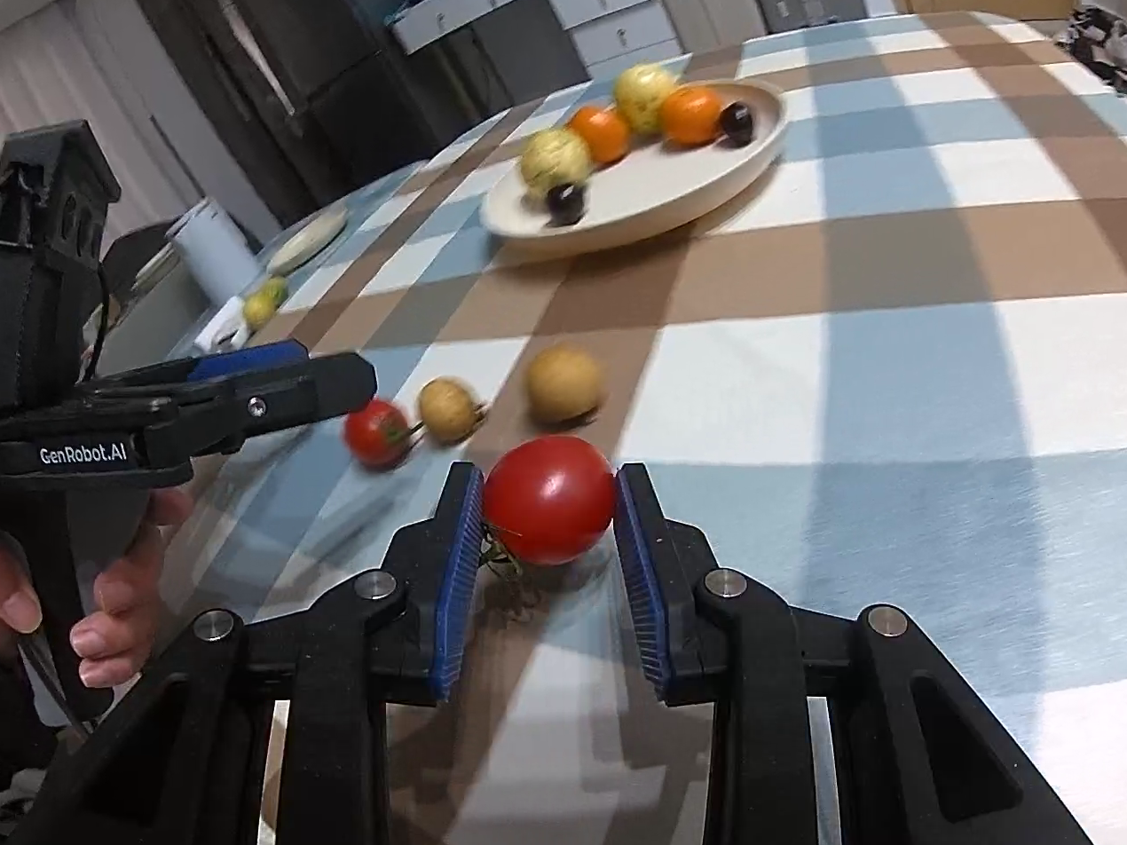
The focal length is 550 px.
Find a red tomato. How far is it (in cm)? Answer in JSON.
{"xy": [547, 501], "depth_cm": 11.9}
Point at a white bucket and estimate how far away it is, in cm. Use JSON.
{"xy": [208, 237], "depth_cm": 104.6}
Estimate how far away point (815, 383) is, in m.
0.16
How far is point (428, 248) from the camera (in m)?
0.42
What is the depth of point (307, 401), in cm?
15.3
